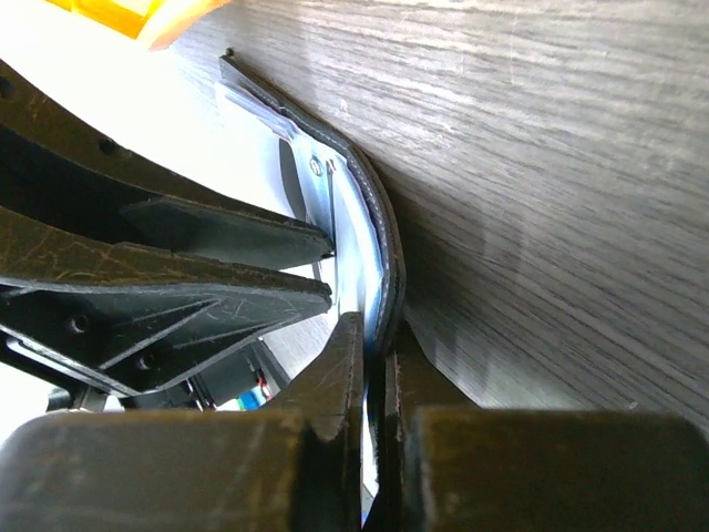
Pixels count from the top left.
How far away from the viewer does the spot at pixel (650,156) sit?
2.5 in.
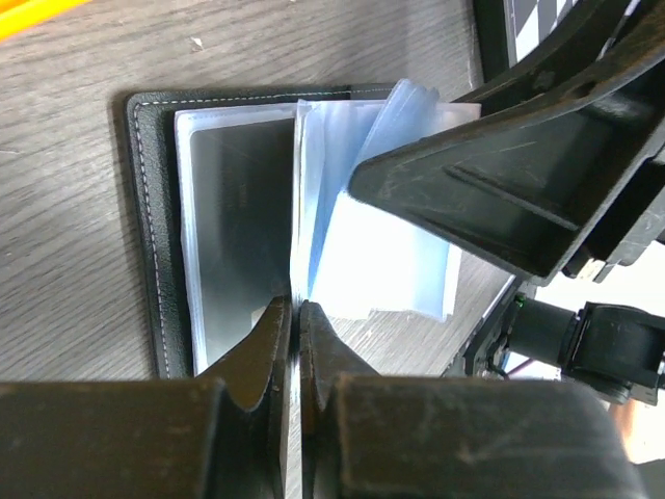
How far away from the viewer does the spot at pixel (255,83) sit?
6.0 in.
